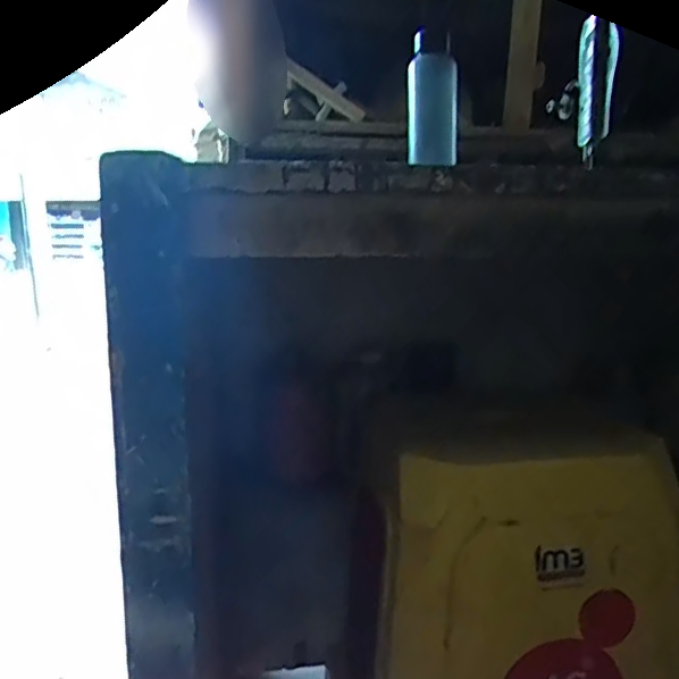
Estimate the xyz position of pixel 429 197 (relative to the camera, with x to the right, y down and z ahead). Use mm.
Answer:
(65, -103, 488)

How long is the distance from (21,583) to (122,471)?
2.355 ft

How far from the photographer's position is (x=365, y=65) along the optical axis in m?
1.118

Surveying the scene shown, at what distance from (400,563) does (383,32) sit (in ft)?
2.711

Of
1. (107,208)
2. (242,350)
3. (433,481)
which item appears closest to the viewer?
(107,208)

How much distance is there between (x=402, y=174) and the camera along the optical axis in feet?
1.567

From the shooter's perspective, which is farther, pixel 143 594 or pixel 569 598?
pixel 569 598

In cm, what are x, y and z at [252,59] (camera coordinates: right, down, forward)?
(-14.5, -46.8, 112.9)

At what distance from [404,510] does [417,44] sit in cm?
56.6

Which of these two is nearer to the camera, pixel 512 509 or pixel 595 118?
pixel 512 509

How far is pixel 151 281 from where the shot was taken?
46.2 centimetres

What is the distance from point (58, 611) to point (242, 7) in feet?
3.323

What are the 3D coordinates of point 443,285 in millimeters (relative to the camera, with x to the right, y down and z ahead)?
(120, -62, 779)

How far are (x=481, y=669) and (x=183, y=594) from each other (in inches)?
10.74

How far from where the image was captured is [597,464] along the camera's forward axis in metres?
0.579

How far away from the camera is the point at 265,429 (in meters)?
0.918

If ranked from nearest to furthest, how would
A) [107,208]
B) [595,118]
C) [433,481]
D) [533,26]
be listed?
1. [107,208]
2. [433,481]
3. [595,118]
4. [533,26]

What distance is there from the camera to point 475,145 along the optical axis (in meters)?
1.113

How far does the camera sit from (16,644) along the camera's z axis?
101.6 centimetres

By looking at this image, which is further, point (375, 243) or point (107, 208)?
point (375, 243)

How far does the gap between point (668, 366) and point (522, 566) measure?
32.2 cm

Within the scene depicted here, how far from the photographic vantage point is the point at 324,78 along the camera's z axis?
1154 millimetres

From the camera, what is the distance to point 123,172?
45.0 cm
